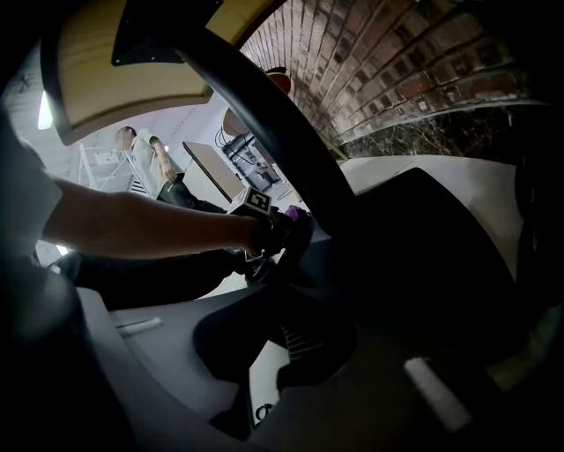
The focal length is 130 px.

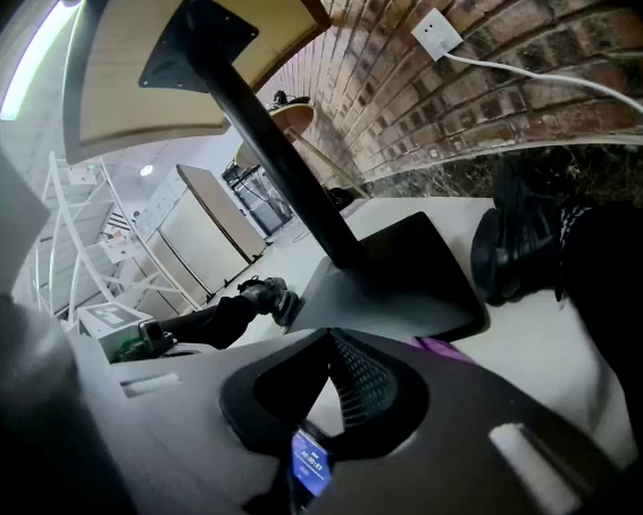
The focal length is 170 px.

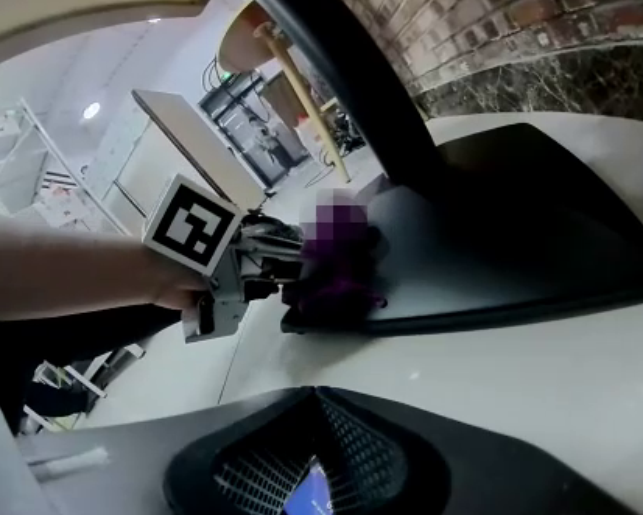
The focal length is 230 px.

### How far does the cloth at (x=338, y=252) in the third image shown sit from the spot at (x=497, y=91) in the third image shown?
65.6 centimetres

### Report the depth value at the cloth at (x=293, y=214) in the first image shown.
40.2 centimetres

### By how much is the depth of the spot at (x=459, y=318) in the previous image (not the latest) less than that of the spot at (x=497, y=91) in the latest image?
29.4 centimetres

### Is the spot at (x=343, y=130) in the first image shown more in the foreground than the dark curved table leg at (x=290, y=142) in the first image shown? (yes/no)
no

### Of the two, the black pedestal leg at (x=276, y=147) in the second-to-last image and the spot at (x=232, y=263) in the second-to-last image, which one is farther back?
the spot at (x=232, y=263) in the second-to-last image

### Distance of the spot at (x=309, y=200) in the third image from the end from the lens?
20.0 centimetres

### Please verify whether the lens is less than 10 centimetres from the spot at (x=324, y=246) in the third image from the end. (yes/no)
no

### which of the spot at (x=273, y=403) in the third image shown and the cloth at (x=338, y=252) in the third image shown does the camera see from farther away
the cloth at (x=338, y=252) in the third image shown

